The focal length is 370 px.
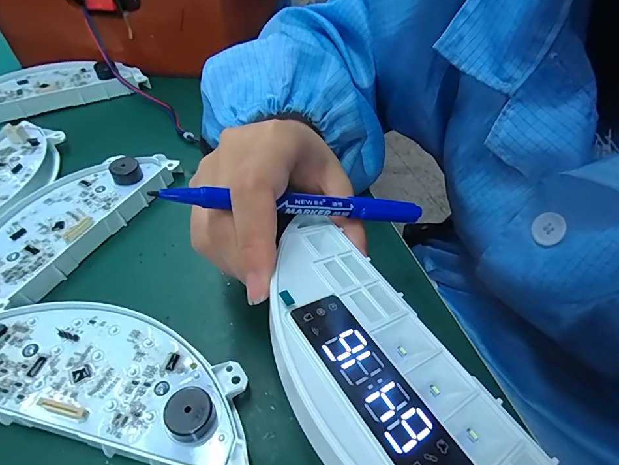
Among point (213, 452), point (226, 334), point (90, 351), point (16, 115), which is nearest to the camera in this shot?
point (213, 452)

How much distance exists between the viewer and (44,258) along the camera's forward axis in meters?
0.233

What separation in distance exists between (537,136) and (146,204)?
10.59 inches

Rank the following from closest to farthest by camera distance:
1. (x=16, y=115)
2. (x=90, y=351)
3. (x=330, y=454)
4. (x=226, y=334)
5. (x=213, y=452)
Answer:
(x=330, y=454), (x=213, y=452), (x=90, y=351), (x=226, y=334), (x=16, y=115)

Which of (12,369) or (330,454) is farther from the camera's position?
(12,369)

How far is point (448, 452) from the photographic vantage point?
0.354ft

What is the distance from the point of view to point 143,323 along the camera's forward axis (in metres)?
0.199

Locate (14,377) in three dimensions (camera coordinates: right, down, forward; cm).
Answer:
(-14.4, 7.1, 17.5)

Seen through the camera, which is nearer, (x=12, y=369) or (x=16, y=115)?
(x=12, y=369)

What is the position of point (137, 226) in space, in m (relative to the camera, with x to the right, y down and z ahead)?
(-0.129, -0.004, 0.275)

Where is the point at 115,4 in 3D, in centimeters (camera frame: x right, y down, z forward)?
(-19.2, -22.4, 37.2)

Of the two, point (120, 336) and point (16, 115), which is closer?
point (120, 336)

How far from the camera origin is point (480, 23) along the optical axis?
0.742 ft

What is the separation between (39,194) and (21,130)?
9.0 cm

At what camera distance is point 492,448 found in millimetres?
123

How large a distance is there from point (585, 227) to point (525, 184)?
0.044 m

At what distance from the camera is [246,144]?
171mm

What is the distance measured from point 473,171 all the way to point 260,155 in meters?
0.173

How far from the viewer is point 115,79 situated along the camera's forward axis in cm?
38.6

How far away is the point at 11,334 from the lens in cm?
19.0

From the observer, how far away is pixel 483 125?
24.4cm

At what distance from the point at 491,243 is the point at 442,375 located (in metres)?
0.139

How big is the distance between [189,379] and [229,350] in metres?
0.032
